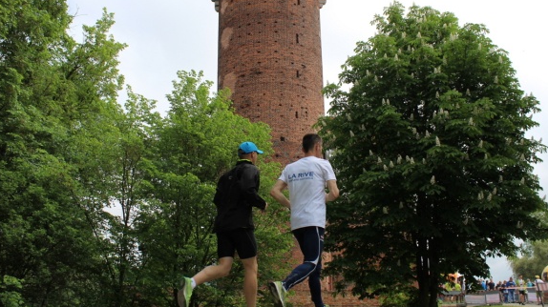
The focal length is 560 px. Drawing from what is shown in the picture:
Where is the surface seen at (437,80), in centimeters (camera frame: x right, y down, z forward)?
(420, -187, 1442)

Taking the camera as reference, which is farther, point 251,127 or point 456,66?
point 251,127

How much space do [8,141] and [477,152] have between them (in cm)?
1243

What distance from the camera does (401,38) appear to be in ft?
52.2

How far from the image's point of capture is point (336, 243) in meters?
15.4

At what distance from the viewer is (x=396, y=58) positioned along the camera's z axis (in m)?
14.5

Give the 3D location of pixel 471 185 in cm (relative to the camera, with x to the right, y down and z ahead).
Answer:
(481, 78, 1369)

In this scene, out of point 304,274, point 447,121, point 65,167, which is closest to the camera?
point 304,274

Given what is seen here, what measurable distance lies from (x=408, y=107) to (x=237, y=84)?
12.4 meters

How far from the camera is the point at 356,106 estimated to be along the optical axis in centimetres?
1535

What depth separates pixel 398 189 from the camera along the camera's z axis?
44.7 feet

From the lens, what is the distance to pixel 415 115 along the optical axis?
15085 mm

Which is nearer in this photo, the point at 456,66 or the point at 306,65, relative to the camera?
the point at 456,66

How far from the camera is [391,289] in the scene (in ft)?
52.9

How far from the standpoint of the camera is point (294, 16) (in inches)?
1060

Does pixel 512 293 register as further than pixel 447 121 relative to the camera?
Yes

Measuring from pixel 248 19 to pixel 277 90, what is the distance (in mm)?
3982

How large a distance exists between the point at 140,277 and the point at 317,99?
43.6ft

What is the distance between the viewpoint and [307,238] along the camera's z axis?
219 inches

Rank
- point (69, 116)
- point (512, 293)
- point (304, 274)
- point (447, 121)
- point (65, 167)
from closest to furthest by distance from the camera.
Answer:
point (304, 274) < point (447, 121) < point (65, 167) < point (69, 116) < point (512, 293)

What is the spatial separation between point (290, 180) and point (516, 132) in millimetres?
10178

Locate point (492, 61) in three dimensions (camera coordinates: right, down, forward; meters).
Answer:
(5.66, -2.39, 14.56)

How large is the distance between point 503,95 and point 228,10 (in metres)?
16.7
